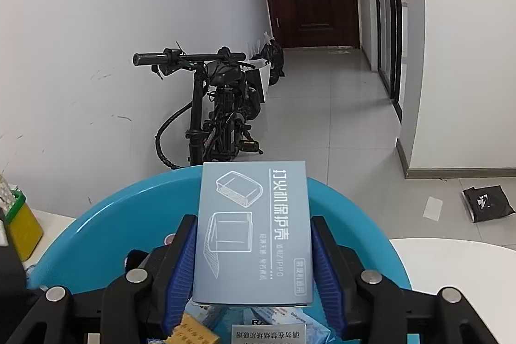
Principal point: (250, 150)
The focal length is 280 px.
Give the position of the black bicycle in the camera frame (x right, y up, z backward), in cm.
(-8.2, 30.6, -148.4)
